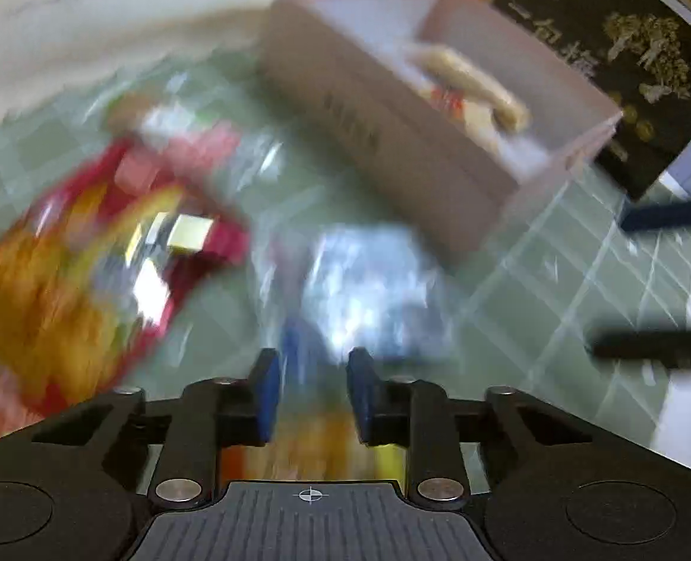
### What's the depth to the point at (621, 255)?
About 291 mm.

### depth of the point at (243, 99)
About 265 mm.

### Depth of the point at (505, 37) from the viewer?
About 328 mm.

